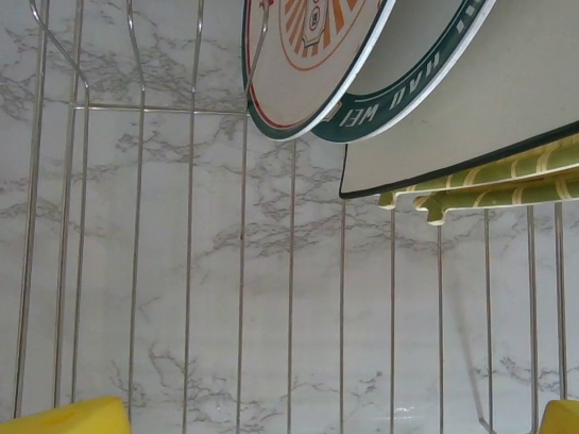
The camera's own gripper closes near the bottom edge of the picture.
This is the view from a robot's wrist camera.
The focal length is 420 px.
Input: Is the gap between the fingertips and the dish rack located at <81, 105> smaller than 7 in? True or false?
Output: False.
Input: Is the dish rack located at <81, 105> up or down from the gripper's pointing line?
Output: Up.
